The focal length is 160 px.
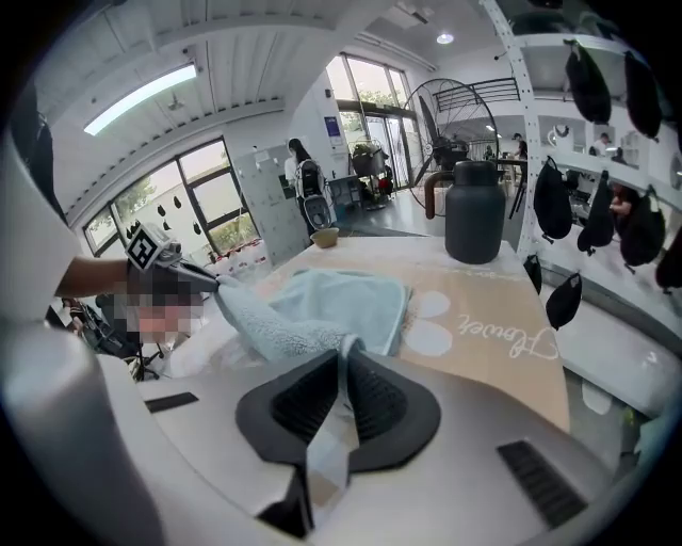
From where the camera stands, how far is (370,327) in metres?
0.237

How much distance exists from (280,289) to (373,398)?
0.394m

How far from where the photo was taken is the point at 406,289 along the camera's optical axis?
304 mm

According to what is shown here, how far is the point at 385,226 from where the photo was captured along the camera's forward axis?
2.150 meters

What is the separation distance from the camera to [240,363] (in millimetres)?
231

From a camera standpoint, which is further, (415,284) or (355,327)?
(415,284)

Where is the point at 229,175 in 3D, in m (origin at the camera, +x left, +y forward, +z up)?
(2.197, 2.425, 1.838)

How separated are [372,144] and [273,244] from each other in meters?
3.080

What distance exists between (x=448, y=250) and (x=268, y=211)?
109.43 inches

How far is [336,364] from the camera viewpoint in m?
0.100

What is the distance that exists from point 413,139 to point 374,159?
2773mm

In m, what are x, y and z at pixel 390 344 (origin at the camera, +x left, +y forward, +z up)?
(-0.063, 0.203, -0.101)

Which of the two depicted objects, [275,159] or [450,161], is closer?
[450,161]

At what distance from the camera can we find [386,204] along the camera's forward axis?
11.104 feet

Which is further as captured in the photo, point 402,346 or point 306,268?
point 306,268

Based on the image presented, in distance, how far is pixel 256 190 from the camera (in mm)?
2264

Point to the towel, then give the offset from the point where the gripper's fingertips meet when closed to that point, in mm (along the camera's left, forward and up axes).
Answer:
[330,303], offset (19, 198, -9)

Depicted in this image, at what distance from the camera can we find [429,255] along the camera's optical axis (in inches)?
15.43
